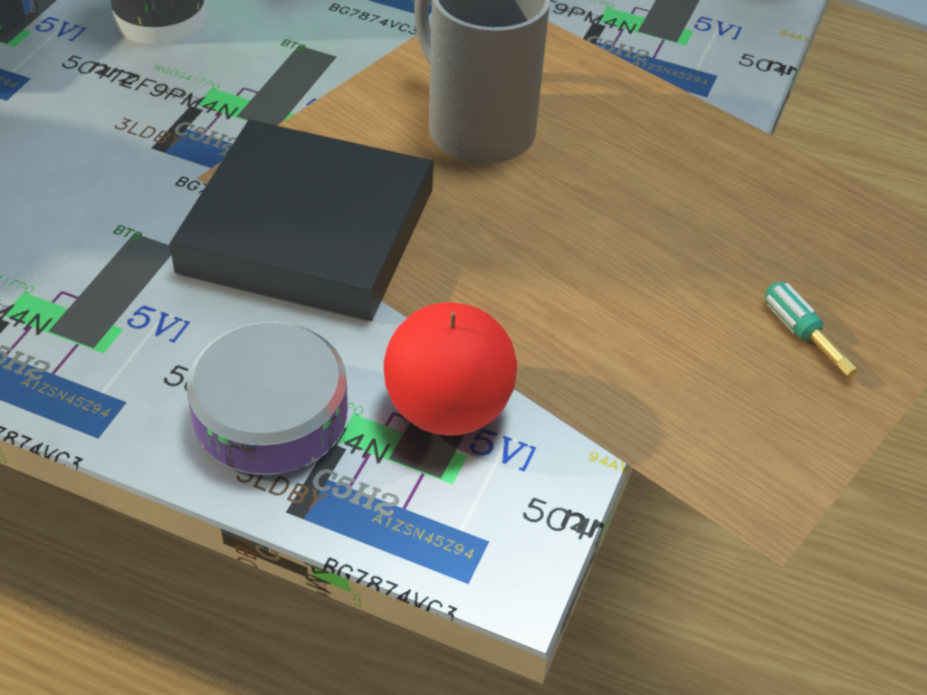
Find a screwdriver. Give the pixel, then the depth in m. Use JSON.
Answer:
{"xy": [805, 322], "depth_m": 0.759}

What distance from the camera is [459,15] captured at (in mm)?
853

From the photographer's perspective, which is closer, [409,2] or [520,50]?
[520,50]

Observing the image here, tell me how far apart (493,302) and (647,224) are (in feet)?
0.406

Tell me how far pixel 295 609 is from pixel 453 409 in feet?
2.312

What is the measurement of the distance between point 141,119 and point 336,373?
0.965ft

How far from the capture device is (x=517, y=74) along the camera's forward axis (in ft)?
2.673

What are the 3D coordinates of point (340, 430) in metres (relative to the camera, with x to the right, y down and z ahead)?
(-0.067, 0.045, 0.702)

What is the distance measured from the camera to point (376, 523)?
0.673 metres

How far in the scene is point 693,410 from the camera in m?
0.731

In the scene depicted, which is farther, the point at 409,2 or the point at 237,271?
the point at 409,2

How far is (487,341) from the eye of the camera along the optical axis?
0.676 meters

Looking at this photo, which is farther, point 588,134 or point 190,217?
point 588,134

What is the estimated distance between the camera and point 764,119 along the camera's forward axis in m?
0.908

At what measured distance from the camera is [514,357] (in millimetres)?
691

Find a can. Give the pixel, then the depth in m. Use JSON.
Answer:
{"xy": [268, 397], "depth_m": 0.680}

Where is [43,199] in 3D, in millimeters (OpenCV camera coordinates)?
(-268, -94, 824)

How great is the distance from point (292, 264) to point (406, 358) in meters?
0.122

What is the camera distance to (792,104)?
189.6 centimetres
